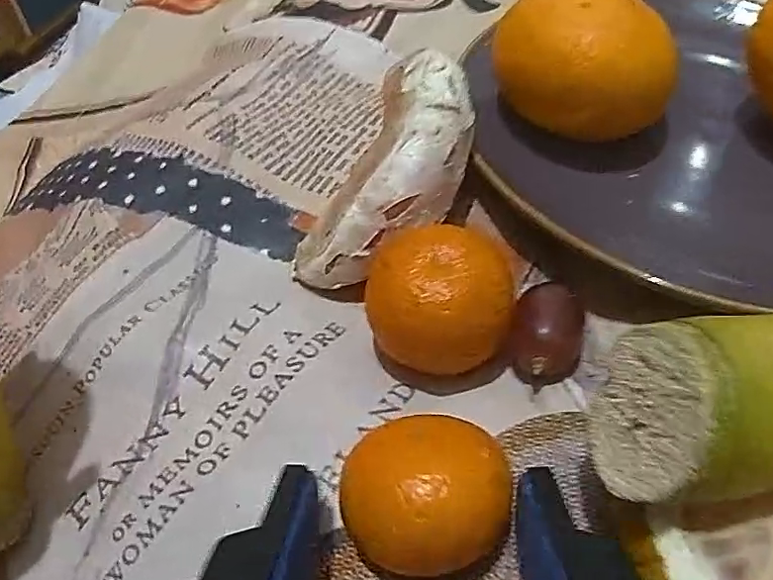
Fingers open to 1.4 inches. Is the dark grape at (x=546, y=321) narrow enough for them? (yes/no)
=> Yes
camera frame: the location of the peeled pomelo segment at (x=396, y=182) relative to the small tangerine at (x=428, y=496), as left/right, up/down, forward/back distances?
=> Left: 0.3 inches, up: 2.7 inches, forward: 2.0 inches
Keeping the camera still, which direction would the dark grape at (x=546, y=321) have to move to be centred left-to-right in the image? Answer left or right.
=> Left
